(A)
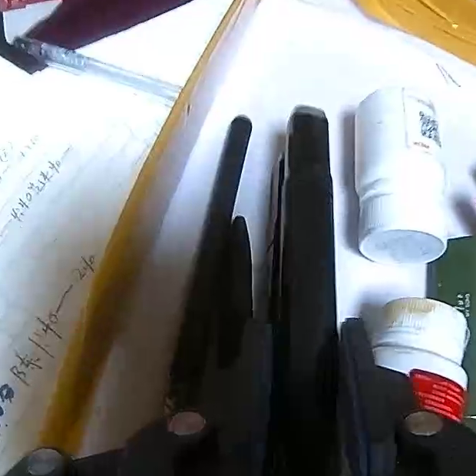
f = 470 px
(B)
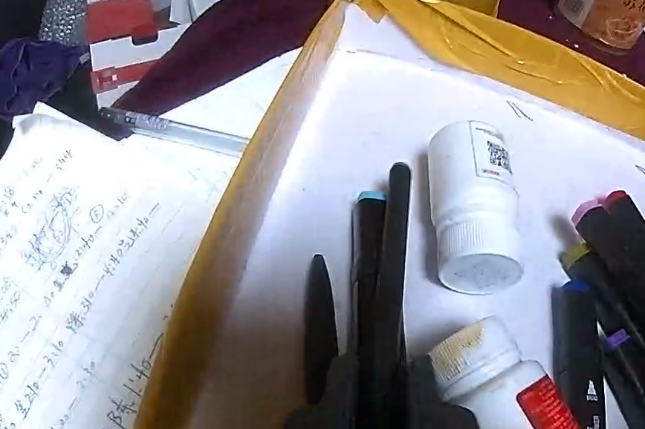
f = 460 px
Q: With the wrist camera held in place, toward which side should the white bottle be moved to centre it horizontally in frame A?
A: Left
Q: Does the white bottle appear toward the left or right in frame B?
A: Right
